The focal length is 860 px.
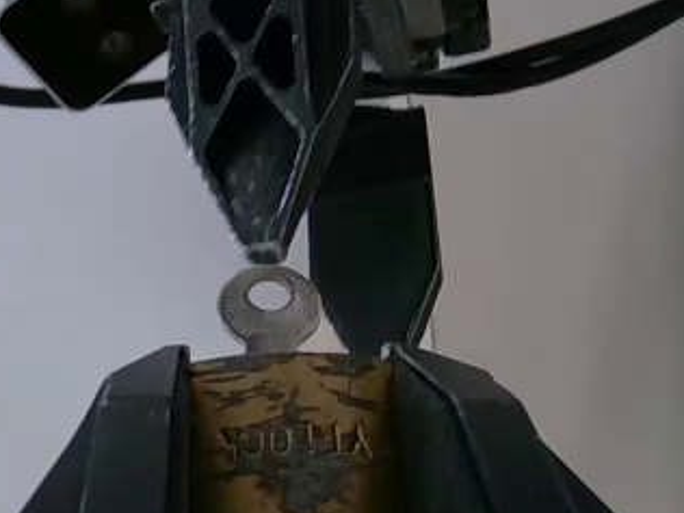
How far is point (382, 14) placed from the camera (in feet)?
0.525

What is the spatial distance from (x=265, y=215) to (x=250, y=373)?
2.8 centimetres

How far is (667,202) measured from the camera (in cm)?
29.6

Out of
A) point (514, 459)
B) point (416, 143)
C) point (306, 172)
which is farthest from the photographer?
point (416, 143)

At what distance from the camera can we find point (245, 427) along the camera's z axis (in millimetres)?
87

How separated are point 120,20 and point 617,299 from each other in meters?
0.200

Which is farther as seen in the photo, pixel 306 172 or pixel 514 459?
pixel 306 172

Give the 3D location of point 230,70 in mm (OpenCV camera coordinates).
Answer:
(-16, -26, 121)

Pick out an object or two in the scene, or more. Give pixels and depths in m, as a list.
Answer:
- brass padlock [288, 466]: 0.086 m

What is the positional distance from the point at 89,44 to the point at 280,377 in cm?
11.1

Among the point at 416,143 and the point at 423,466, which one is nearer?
the point at 423,466

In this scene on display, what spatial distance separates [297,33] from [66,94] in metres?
0.083

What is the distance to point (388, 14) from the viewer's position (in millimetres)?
163

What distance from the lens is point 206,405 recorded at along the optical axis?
0.088m

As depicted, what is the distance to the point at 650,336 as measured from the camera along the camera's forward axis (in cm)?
27.9

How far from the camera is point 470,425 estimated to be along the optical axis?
0.077 meters

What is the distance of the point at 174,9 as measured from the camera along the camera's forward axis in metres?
0.127

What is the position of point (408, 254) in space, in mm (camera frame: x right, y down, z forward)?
(12, 0, 169)
